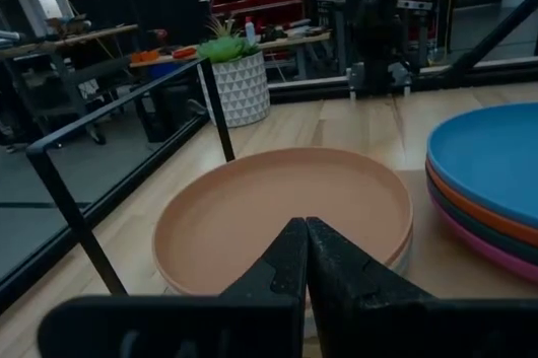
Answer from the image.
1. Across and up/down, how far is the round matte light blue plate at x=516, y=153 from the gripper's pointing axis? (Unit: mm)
Shift 199mm to the right and 23mm down.
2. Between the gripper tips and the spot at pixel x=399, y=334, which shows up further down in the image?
In the image, the spot at pixel x=399, y=334 appears further down.
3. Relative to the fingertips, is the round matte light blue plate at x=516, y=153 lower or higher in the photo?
In the photo, the round matte light blue plate at x=516, y=153 appears higher than the fingertips.
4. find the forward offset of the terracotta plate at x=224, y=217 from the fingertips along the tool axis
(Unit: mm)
About 162mm, forward only.
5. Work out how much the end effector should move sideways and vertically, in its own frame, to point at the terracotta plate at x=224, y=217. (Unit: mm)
You'd move 59mm to the left and 75mm down.
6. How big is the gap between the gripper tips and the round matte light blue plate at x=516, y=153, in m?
roughly 0.273m
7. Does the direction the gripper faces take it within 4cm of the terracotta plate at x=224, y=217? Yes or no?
no
